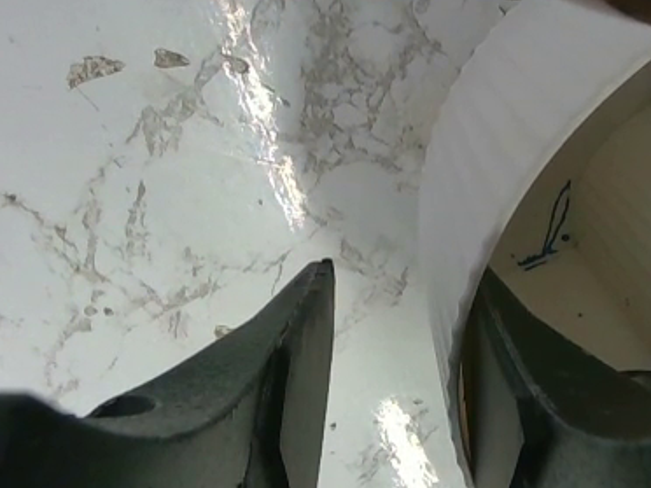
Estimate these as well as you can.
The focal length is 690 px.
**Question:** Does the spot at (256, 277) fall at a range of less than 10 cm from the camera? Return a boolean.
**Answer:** False

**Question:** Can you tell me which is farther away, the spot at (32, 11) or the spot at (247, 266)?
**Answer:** The spot at (247, 266)

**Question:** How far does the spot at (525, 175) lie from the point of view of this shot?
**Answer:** Around 10.5 cm

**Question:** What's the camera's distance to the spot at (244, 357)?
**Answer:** Around 9.3 cm

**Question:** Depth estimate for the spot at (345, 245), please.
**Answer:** Around 21.4 cm

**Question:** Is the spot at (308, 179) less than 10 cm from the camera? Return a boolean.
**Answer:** False

